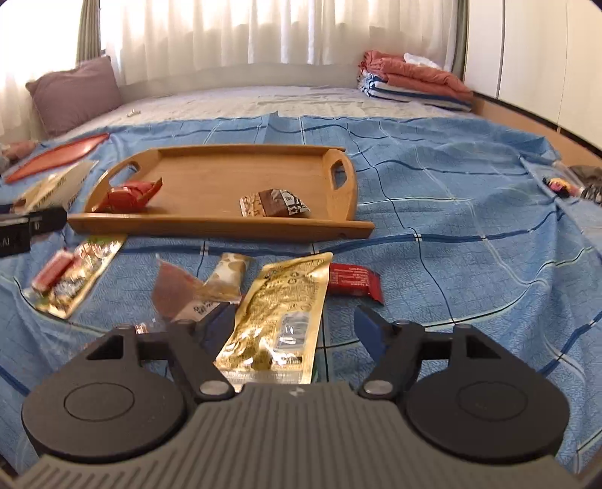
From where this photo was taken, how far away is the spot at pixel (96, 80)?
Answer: 1.108 metres.
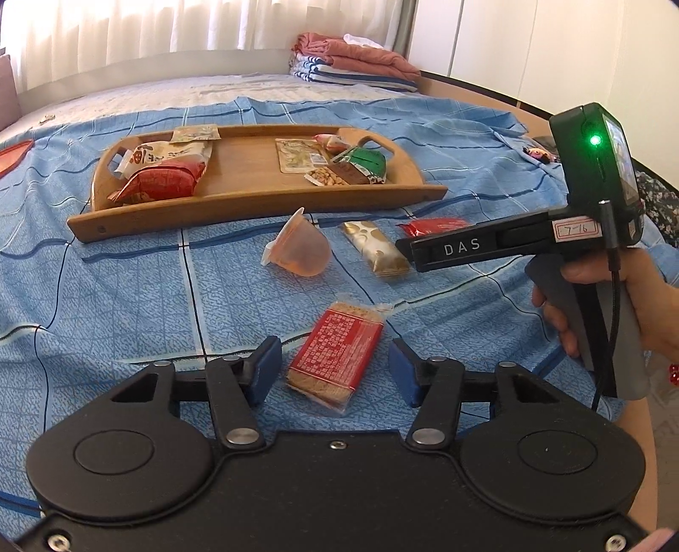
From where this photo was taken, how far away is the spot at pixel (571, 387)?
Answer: 0.152 metres.
